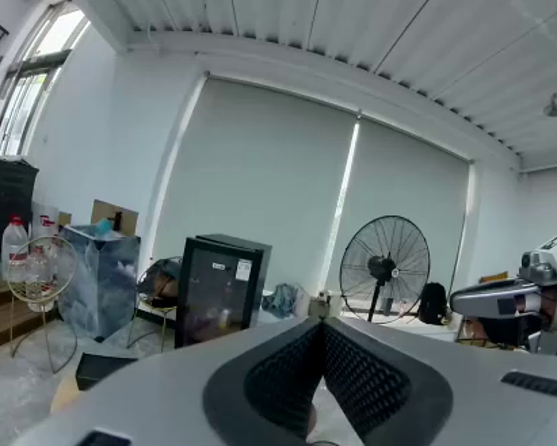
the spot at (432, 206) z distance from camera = 1.99 m
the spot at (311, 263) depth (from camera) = 2.05 m
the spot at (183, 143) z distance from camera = 2.03 m
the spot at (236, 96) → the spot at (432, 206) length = 2.59 m
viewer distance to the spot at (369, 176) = 2.01 m
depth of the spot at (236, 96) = 2.03 m
